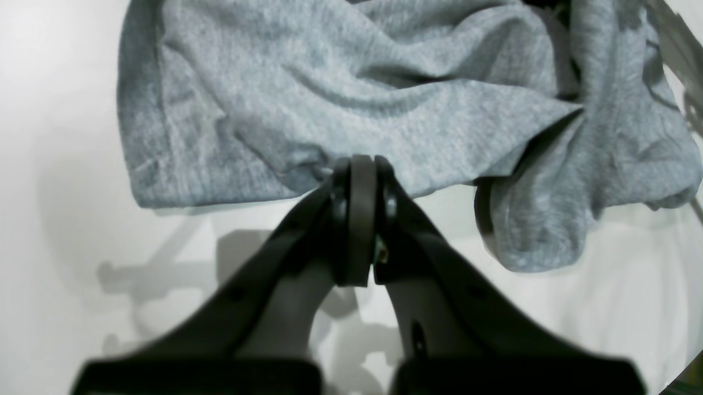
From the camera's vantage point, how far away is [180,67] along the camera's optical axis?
0.147 m

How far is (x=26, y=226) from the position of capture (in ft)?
0.445

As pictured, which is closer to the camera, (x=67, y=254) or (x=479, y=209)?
(x=67, y=254)

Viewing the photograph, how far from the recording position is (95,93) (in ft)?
0.466

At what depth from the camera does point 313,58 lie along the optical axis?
0.164 metres

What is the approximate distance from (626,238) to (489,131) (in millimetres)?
146

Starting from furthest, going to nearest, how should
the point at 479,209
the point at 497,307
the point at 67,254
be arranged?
the point at 479,209, the point at 67,254, the point at 497,307

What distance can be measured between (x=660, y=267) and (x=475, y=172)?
0.599ft

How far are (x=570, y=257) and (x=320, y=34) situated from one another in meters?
0.215

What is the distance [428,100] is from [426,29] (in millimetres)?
49

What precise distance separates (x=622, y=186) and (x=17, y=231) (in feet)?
1.138

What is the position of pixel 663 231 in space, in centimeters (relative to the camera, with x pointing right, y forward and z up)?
(23.6, 22.6, -2.4)

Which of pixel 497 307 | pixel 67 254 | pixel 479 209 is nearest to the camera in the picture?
pixel 497 307

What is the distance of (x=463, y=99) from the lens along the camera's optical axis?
0.180 metres

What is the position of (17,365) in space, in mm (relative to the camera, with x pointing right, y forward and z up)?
(-156, 132, -76)

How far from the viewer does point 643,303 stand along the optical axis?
220 millimetres

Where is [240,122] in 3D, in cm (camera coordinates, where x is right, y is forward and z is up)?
(-5.6, 14.4, 3.8)

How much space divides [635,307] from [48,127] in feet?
1.244

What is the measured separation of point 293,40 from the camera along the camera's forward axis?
0.162 m

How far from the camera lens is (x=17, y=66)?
137 mm

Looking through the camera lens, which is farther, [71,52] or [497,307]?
[71,52]

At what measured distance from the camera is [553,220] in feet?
0.648

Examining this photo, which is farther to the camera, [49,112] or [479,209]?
[479,209]
